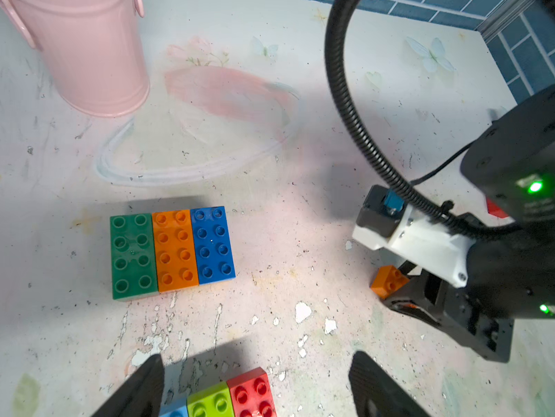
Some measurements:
Q1. In terms of distance from the camera, does the point at (45, 151) exceed the point at (113, 118)? Return a boolean.
A1. false

Q2. Tell me the distance from the camera to the point at (240, 179). [centimetres] Roughly is fine. Tell me briefly.
A2. The camera is 28 cm from the point at (240, 179).

Q3. So how far away from us is the point at (223, 152) in this picture? [centimetres] Roughly is fine. Tell me briefly.
A3. It's about 28 cm away.

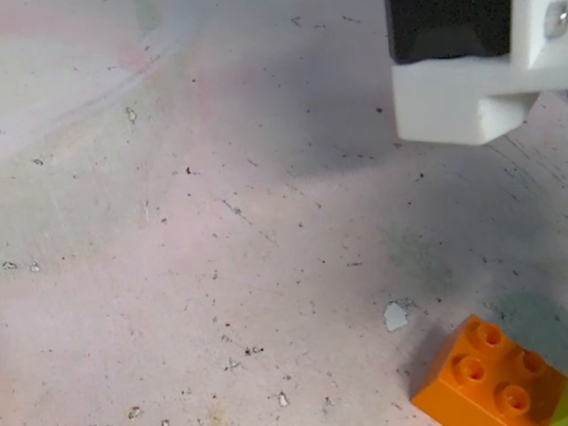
Q4. In terms of distance from the camera, does the point at (412, 93) exceed the point at (252, 78)? Return a boolean.
A4. false

Q5. Tell me the distance from the camera to the point at (103, 170). [centimetres] Roughly is fine. Tell me briefly.
A5. The camera is 24 cm from the point at (103, 170).

Q6. So how far away from us is the point at (294, 205) in this picture? [centimetres] Roughly is fine. Tell me briefly.
A6. It's about 26 cm away.

